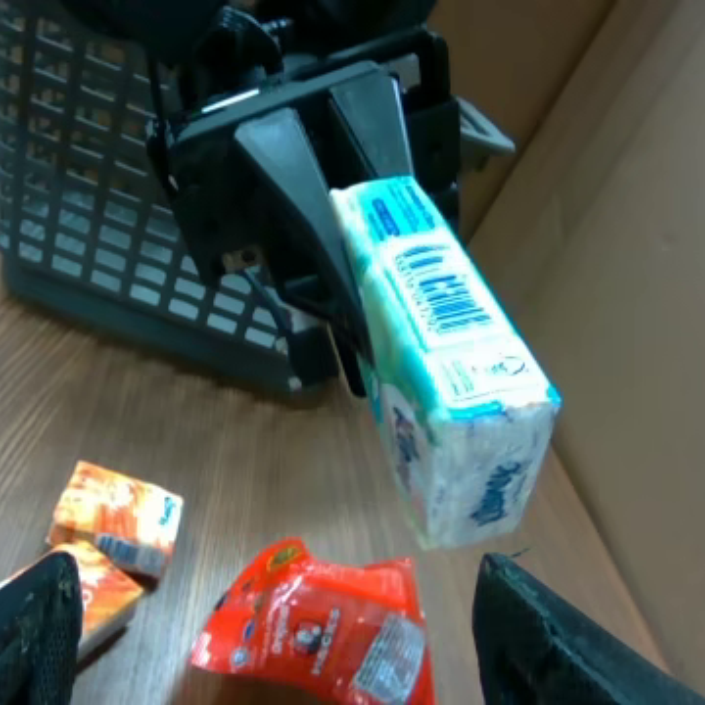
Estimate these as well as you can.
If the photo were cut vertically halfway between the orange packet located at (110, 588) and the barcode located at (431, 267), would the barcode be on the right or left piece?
Right.

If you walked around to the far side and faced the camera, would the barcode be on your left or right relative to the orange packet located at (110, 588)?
Left.

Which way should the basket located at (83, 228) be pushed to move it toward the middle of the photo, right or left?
Right.

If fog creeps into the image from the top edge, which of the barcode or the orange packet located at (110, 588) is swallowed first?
The barcode.

